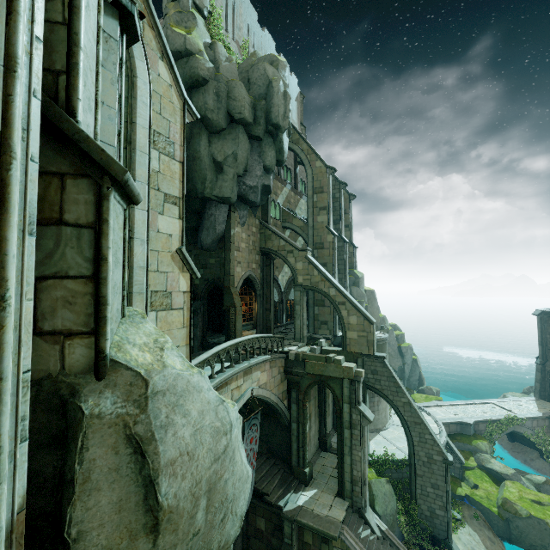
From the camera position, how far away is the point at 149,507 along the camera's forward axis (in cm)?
223

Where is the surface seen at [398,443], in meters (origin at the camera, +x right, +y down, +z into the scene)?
(9.89, 13.48, 22.06)

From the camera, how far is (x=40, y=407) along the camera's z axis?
89.8 inches

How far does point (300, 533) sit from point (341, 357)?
9.66 metres

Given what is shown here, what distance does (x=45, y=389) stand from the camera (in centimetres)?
232

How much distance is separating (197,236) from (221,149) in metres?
6.78

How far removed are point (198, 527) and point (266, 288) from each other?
70.8 feet

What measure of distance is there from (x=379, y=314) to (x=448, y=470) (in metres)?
18.6

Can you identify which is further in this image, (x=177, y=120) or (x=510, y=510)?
(x=510, y=510)

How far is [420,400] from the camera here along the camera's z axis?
1233 inches

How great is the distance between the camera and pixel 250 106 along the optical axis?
19.9 meters

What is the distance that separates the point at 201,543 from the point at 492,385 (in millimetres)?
100386

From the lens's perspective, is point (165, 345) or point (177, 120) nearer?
point (165, 345)

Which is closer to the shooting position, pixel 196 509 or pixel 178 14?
pixel 196 509

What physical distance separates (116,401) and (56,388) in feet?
1.71

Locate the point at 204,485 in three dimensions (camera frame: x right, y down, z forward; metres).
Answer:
(-0.64, 1.92, 2.52)

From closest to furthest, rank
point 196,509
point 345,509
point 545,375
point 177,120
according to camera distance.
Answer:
point 196,509
point 177,120
point 345,509
point 545,375

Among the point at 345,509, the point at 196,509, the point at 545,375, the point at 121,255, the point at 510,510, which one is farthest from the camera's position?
the point at 545,375

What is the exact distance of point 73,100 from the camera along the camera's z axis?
2.49 metres

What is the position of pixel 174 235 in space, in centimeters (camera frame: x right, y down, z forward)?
(-357, -139, 980)

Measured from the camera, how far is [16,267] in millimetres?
1859

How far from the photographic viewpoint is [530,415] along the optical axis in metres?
26.4

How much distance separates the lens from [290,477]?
57.0 ft
